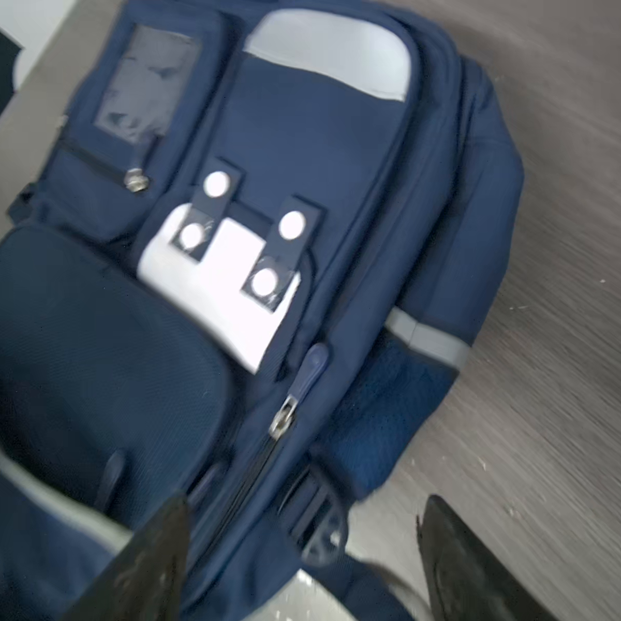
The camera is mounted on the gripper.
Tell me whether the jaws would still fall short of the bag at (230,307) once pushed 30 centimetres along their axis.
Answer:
No
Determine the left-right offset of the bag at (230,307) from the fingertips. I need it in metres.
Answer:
From here, 0.045 metres to the left.
